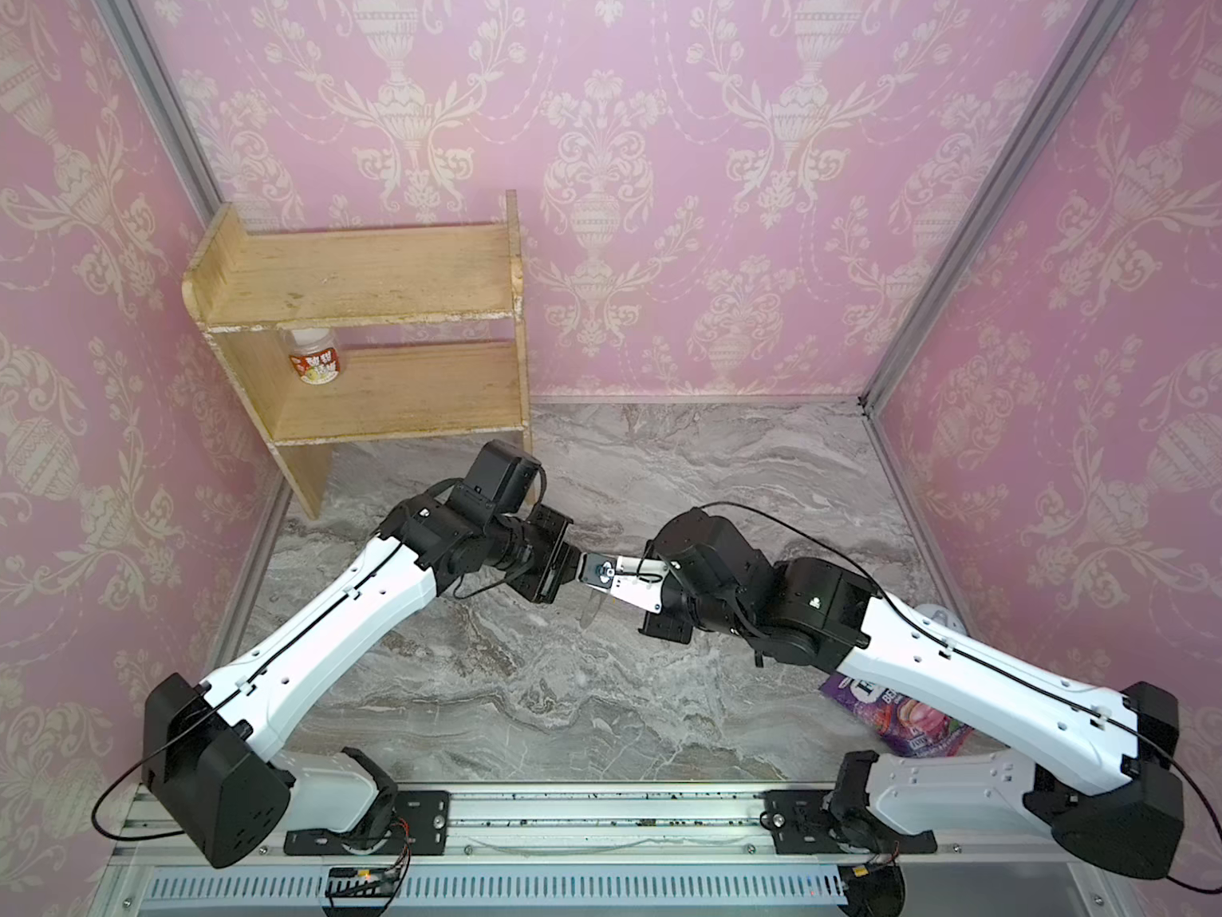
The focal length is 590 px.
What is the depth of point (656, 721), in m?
0.829
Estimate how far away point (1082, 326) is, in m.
0.785
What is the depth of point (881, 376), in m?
1.202
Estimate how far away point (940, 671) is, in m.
0.438
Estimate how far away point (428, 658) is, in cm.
88.8
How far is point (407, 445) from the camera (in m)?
1.165
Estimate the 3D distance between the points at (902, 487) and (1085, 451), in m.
0.379
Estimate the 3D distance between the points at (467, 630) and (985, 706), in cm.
67.1
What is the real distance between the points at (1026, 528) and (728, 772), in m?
0.565
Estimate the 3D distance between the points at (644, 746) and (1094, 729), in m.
0.517
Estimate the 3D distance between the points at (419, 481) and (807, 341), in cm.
80.0
